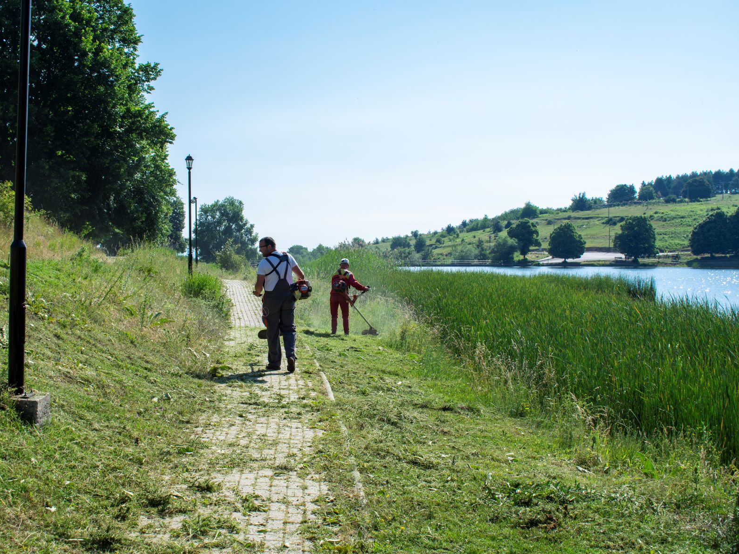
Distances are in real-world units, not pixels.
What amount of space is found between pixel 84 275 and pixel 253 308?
1106 cm

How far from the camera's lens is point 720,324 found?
12.0m

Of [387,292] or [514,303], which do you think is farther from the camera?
[387,292]

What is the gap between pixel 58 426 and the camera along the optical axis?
185 inches

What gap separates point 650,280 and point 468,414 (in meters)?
24.6

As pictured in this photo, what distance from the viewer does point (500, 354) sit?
1142 cm

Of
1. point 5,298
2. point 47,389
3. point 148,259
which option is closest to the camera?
point 47,389

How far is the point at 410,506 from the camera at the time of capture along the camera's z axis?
430cm

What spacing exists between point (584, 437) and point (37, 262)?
30.0 ft

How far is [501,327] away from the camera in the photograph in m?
12.7

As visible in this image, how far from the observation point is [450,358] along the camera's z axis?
12.8 metres

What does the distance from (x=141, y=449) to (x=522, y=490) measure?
333cm

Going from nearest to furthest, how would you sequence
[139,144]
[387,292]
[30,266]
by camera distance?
1. [30,266]
2. [387,292]
3. [139,144]

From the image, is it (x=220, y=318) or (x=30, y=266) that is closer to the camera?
(x=30, y=266)

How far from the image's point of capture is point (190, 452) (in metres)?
5.29

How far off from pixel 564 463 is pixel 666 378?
9.23 feet

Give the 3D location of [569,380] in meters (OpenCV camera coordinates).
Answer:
(3.10, 1.62, 8.86)

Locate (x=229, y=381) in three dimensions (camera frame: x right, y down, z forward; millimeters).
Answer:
(-2130, 1595, 8521)

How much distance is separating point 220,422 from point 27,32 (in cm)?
432

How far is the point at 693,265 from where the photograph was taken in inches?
1839

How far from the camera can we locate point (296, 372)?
9430mm

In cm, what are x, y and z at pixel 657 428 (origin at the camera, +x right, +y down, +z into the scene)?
(368, 194, 733)

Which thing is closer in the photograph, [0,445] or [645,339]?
[0,445]
